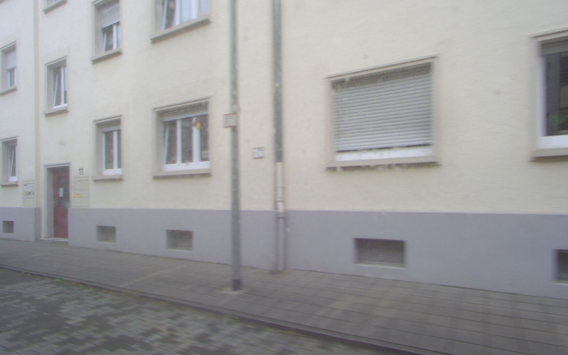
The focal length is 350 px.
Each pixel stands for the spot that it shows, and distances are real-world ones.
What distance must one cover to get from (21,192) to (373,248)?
11620 millimetres

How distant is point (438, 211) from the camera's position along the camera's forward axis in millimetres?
5251

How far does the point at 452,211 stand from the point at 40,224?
11684 millimetres

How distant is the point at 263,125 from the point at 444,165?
3188mm

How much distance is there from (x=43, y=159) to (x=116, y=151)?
3637mm

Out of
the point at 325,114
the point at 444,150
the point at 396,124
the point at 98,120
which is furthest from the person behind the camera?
the point at 98,120

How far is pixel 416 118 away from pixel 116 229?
293 inches

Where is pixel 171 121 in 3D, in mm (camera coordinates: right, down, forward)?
(-2619, -1258, 8131)

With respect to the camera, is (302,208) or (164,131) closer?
(302,208)

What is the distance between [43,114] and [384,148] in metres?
10.7

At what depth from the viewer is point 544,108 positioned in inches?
192

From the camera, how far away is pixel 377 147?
5903 millimetres

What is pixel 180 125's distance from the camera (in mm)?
8035

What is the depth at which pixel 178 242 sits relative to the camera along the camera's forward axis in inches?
310

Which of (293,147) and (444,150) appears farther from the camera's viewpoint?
(293,147)

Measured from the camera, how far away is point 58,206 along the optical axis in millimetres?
10759

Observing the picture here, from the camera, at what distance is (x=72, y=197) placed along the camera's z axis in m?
10.1

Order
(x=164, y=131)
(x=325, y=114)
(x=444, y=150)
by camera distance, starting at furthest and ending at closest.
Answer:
(x=164, y=131) > (x=325, y=114) > (x=444, y=150)

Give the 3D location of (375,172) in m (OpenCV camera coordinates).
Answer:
(1.49, -0.07, 5.75)

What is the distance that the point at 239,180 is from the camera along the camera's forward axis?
5225mm

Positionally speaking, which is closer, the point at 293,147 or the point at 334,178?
the point at 334,178

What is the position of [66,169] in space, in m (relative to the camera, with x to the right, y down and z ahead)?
(-6.67, -0.24, 10.60)

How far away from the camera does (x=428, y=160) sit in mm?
5279
